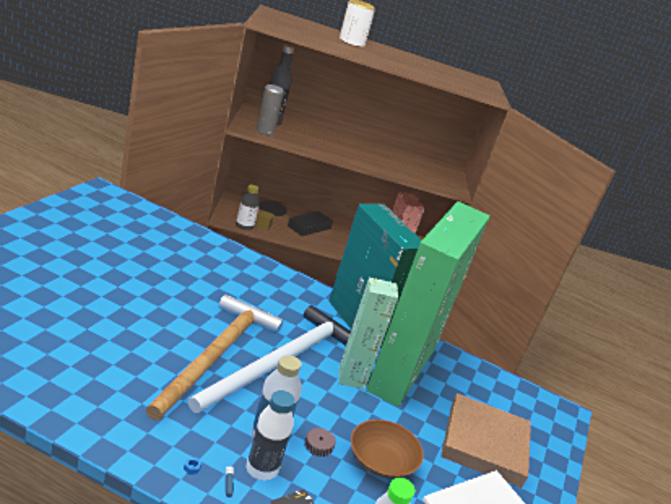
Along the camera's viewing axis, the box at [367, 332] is 110.6cm out.
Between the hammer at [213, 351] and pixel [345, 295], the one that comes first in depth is the hammer at [213, 351].
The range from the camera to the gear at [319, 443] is 101.4cm.
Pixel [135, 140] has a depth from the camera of 171.6cm.
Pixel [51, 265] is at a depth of 124.3cm.
